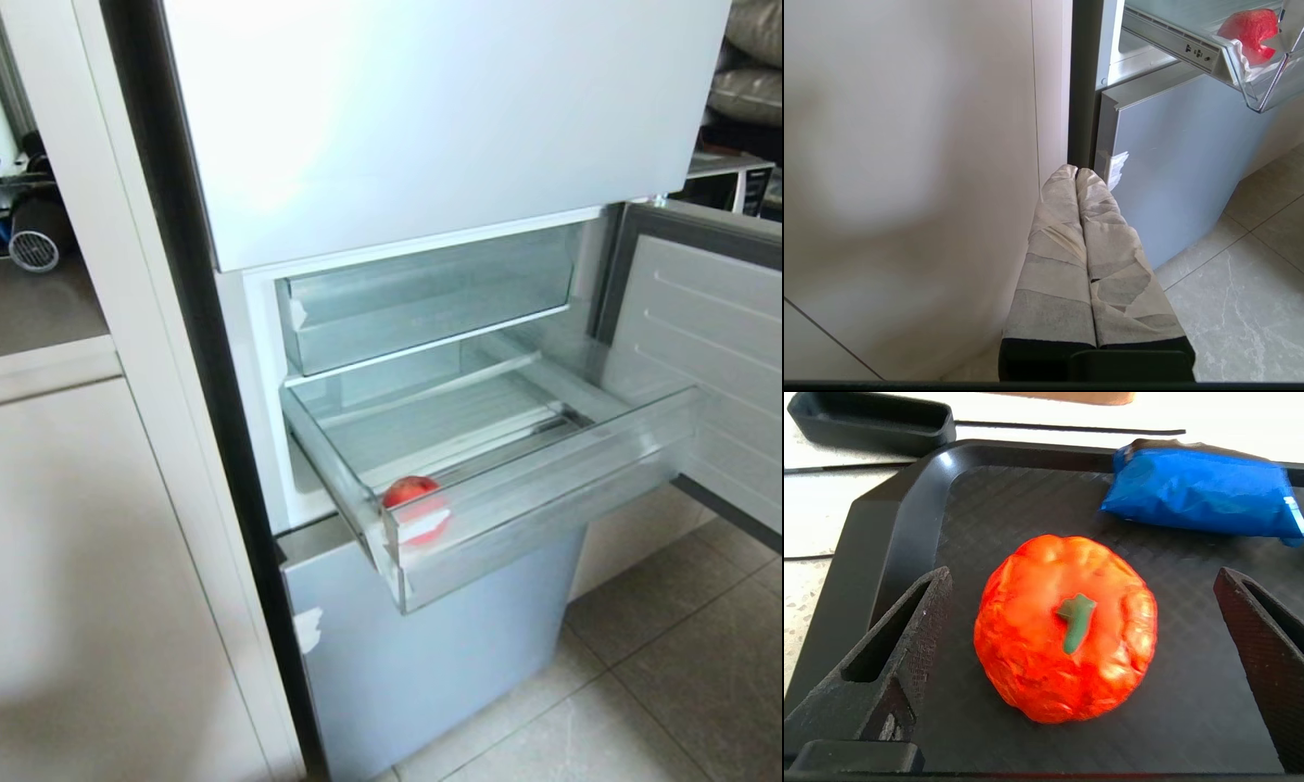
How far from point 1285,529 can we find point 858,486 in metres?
0.27

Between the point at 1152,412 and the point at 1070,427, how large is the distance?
6.9 cm

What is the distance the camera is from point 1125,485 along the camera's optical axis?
0.20 m

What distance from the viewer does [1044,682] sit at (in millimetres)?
128

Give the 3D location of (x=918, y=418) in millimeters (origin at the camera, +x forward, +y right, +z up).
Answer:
(244, -86, 116)

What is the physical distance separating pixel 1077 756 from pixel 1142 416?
0.25 meters

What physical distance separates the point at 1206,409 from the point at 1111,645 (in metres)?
0.25

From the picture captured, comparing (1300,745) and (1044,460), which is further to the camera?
(1044,460)

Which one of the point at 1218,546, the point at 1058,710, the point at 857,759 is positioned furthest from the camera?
the point at 1218,546

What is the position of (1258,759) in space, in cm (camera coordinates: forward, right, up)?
(16.0, 10.2, -8.2)

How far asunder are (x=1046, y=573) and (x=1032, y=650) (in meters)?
0.03

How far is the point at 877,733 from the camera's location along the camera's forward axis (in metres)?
0.07

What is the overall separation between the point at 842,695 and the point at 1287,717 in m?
0.10

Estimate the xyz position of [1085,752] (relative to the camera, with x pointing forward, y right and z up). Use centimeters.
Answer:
(16.1, 2.0, -7.7)

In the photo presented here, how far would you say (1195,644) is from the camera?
18.8 cm

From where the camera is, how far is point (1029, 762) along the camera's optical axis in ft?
0.52

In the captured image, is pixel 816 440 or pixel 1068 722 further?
pixel 816 440

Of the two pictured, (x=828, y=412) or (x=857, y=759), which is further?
(x=828, y=412)

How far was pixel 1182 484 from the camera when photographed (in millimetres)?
190

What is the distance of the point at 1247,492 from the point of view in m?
0.19

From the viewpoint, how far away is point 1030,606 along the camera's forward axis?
13.4cm

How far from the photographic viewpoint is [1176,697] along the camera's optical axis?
0.17 meters

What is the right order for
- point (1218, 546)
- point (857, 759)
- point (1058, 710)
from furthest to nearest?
point (1218, 546), point (1058, 710), point (857, 759)
